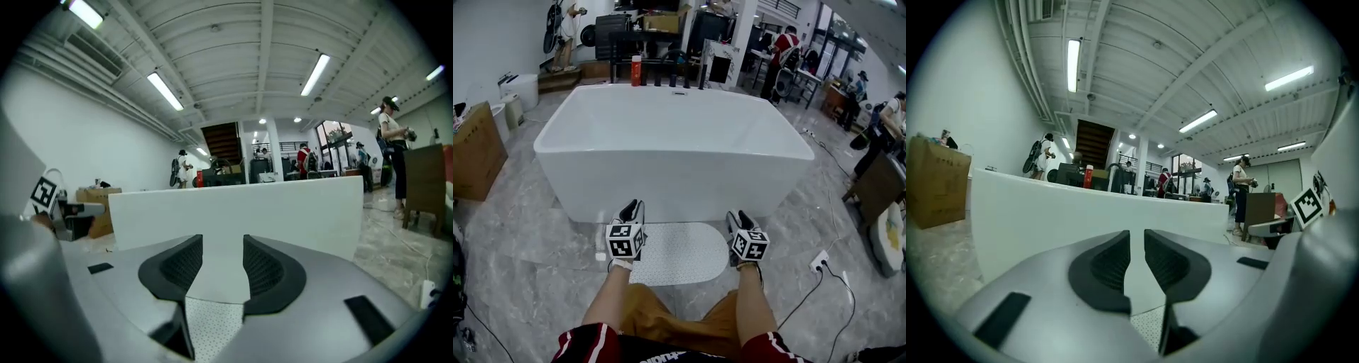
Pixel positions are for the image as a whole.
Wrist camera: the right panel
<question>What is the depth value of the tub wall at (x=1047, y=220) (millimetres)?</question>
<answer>about 238 millimetres</answer>
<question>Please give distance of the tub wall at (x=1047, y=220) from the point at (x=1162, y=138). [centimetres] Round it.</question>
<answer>about 418 centimetres</answer>
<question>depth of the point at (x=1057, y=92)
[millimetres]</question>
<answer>about 1948 millimetres</answer>
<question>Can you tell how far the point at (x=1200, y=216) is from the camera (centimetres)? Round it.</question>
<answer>about 48 centimetres</answer>
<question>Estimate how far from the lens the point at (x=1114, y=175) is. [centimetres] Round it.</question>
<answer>about 322 centimetres</answer>
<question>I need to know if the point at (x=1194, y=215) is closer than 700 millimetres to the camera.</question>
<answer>yes</answer>
